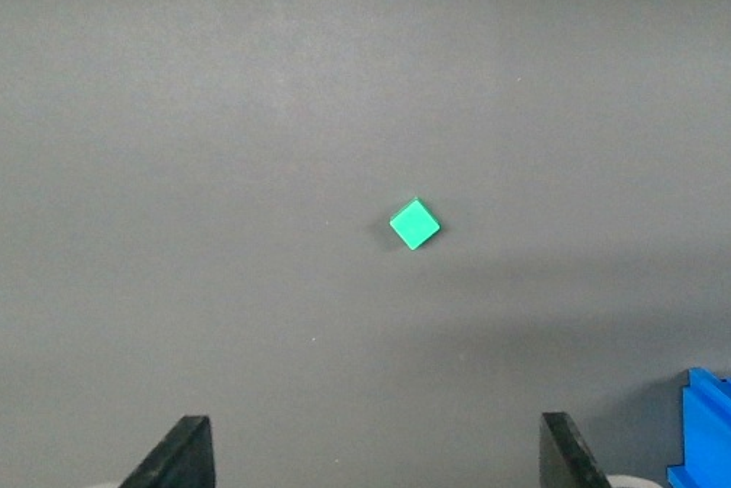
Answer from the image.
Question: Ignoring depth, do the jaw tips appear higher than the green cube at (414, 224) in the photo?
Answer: no

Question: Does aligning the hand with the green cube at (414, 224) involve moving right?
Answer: yes

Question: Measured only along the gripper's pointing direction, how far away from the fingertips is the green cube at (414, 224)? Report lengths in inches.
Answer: 15.5

